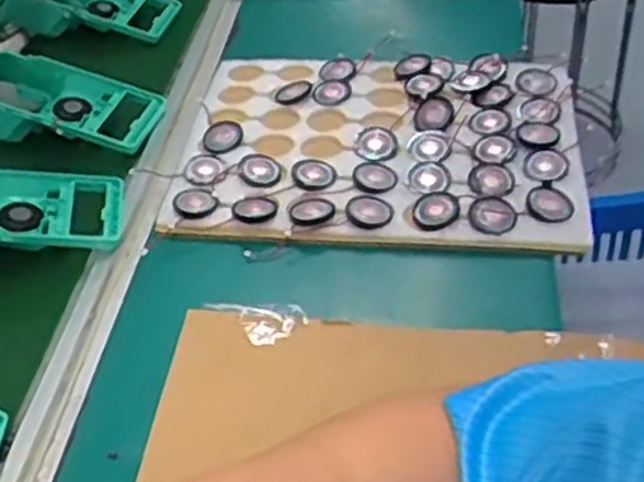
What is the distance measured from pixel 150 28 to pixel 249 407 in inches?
21.09

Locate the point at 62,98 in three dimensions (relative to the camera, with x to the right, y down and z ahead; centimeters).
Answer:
(-25.2, -13.9, 78.6)

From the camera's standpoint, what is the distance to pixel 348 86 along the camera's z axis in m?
0.776

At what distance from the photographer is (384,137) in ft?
2.315

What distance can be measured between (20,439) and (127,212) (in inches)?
8.85

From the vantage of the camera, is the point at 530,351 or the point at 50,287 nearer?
the point at 530,351

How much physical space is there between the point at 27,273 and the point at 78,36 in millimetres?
403

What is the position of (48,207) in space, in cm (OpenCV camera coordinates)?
(-22.5, -2.8, 66.5)

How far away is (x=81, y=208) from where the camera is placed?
67.3cm

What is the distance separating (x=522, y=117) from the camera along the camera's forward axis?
0.711m

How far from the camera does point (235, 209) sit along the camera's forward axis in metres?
0.643

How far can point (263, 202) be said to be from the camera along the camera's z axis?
2.126 ft

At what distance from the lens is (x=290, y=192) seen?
656 millimetres

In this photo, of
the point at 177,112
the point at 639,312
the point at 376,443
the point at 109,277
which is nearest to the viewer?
the point at 376,443

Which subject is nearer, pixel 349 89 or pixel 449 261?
pixel 449 261

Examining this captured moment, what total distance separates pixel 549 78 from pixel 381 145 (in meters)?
0.188

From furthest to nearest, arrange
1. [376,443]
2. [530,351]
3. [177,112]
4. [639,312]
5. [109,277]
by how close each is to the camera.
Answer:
[639,312]
[177,112]
[109,277]
[530,351]
[376,443]

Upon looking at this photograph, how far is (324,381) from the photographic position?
54.5 cm

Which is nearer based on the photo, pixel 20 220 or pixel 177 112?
pixel 20 220

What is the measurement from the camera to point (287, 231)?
0.628 metres

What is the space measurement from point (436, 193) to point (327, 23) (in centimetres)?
48.8

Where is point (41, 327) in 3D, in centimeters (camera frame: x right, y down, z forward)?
(-22.9, 7.1, 66.0)
